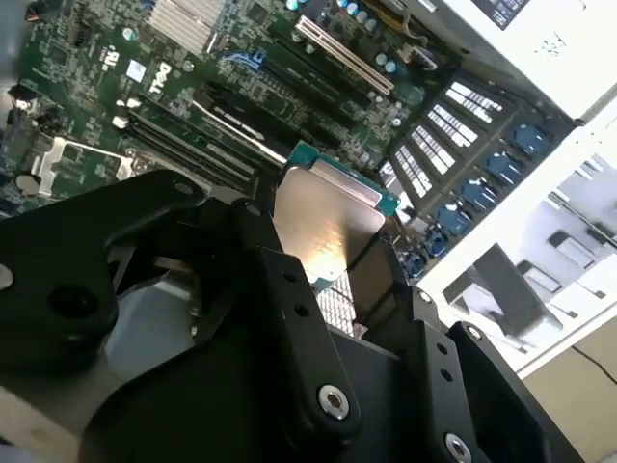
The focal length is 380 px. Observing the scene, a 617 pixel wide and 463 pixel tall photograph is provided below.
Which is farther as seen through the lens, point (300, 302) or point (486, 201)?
point (486, 201)

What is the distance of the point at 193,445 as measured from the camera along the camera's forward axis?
0.055 m

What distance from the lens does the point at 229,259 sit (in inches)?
3.86

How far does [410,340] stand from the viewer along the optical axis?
0.097 meters

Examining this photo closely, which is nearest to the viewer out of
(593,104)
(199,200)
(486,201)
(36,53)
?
(199,200)

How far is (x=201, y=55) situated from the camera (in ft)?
0.966

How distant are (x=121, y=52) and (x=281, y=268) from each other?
0.288 metres

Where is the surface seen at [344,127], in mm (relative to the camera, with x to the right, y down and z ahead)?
(32, -88, 326)

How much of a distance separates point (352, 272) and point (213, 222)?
6.7cm

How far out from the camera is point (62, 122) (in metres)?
0.322

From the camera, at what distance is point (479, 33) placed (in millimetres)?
158

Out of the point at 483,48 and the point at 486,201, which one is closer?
the point at 483,48

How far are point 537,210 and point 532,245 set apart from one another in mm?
44

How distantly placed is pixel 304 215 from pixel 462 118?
0.174m

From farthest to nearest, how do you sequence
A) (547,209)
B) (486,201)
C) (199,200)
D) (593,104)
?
(547,209) > (486,201) > (593,104) > (199,200)

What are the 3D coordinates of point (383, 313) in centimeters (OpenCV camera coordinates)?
(2.4, 2.6, 12.2)

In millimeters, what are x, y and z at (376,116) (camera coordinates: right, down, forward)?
(58, -97, 322)

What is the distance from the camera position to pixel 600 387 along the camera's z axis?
187.8 cm

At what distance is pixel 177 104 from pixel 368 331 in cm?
26.8

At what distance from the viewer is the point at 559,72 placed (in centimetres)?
16.7

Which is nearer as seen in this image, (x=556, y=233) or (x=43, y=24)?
(x=43, y=24)

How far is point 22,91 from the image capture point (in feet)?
0.996
